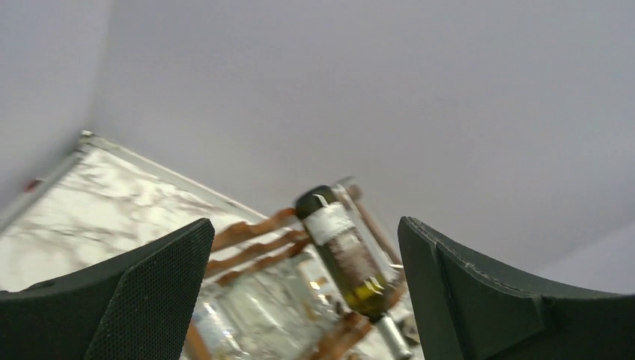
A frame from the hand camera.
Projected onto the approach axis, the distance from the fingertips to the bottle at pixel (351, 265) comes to 132 mm.
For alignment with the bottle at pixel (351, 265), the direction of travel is right.
